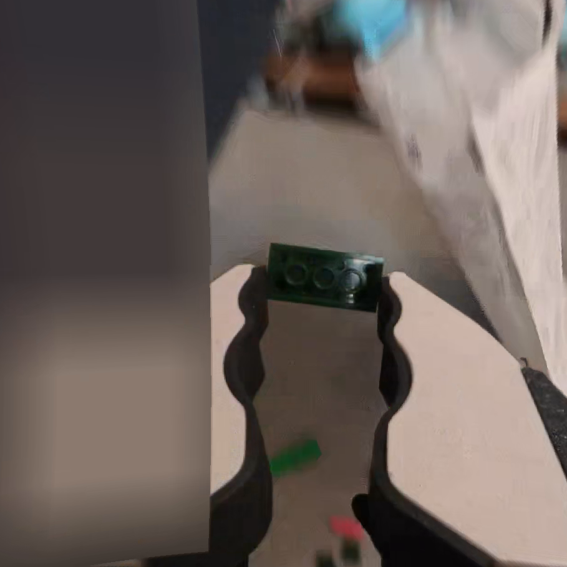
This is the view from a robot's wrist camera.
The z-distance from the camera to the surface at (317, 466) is 25.5 centimeters.
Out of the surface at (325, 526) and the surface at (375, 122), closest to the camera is the surface at (325, 526).
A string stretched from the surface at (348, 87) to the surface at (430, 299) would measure 47.1 centimeters.
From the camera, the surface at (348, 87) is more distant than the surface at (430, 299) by 42.2 centimeters.
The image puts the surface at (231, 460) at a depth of 7.4 centimeters.
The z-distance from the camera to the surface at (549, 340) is 18.4 centimeters.
